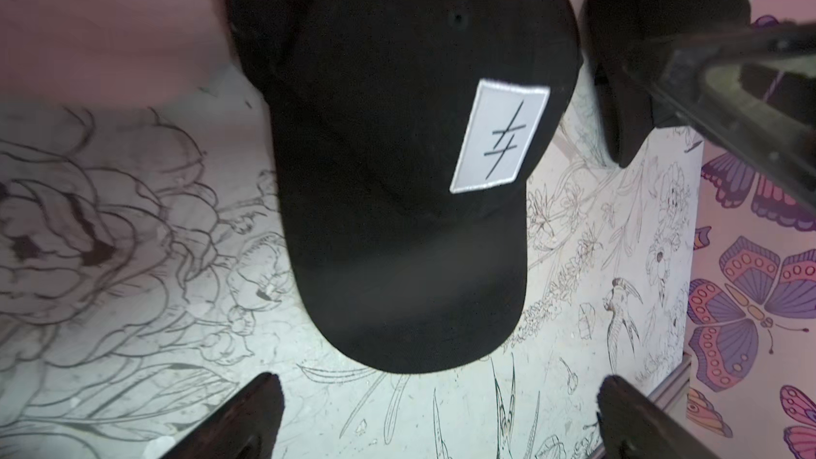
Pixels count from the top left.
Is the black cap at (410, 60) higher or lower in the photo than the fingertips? higher
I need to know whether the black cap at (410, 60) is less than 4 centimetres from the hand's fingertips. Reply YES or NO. NO
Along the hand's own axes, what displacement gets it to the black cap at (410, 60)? left 1.1 centimetres; up 8.0 centimetres; forward 6.0 centimetres
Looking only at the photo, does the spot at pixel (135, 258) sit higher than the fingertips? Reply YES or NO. YES
